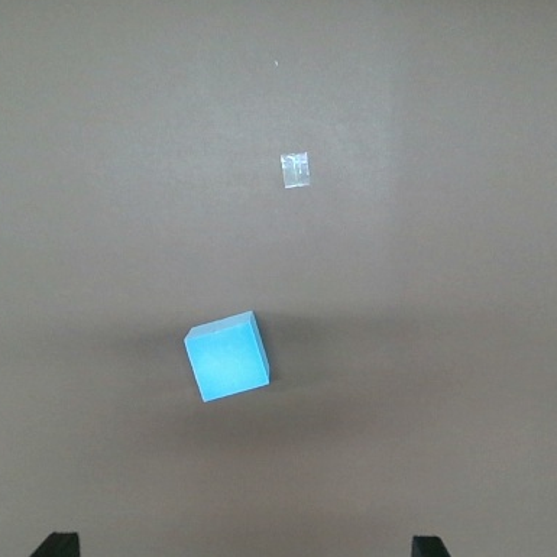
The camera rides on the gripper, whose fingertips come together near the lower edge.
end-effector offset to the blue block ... left by 4.0 cm, up by 1.9 cm, forward by 32.9 cm
